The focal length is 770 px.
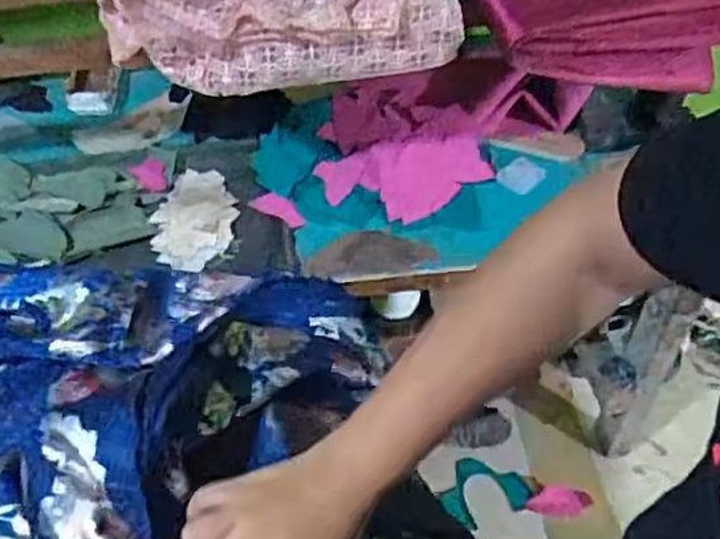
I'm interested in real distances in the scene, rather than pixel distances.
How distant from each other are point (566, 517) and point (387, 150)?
737mm

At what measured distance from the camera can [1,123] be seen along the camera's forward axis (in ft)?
3.440

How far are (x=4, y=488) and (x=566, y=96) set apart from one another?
762 mm

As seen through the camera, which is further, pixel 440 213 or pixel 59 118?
pixel 59 118

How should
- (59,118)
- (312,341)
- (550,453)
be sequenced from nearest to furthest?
(312,341) < (59,118) < (550,453)

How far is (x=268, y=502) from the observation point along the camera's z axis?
1.548ft

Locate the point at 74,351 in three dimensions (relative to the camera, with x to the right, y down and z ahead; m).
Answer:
(-0.243, 0.069, 0.642)

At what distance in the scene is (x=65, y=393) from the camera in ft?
2.089

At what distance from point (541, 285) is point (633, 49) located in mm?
381

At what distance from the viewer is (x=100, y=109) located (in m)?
1.042

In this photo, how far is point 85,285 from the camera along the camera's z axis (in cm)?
66.6

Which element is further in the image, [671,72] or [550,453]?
[550,453]

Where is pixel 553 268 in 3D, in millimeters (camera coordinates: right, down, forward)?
(102, -2, 423)

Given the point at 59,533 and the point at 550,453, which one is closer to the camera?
the point at 59,533

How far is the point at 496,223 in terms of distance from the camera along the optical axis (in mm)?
919

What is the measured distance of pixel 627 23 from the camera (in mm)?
689

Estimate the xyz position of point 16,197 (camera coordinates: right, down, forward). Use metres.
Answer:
(-0.422, -0.088, 0.904)

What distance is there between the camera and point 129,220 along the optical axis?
87.6cm

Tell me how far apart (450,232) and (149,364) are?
1.353ft

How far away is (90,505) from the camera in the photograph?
476 mm

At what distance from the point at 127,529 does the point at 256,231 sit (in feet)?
1.551

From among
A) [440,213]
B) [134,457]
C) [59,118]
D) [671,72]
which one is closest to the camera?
[134,457]

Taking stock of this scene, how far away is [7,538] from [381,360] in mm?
318
